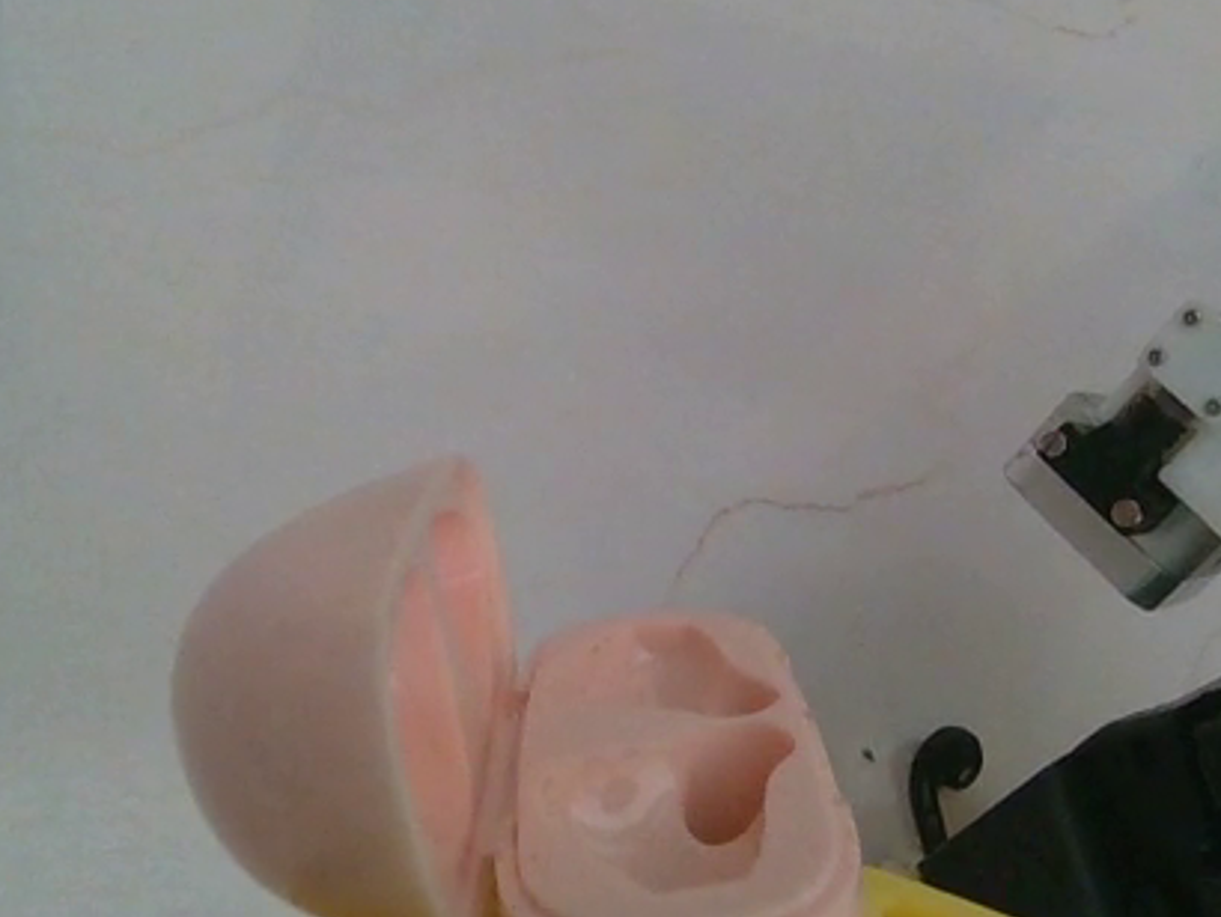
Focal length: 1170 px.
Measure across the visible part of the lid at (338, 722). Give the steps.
True span ≈ 2.6 cm
Edge pixels: (311, 912), (374, 482)
Span in pixels = sqrt((374 - 311)^2 + (912 - 482)^2) = 435 px
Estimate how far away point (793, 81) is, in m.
0.39
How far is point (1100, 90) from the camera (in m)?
0.47
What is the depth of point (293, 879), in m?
0.06
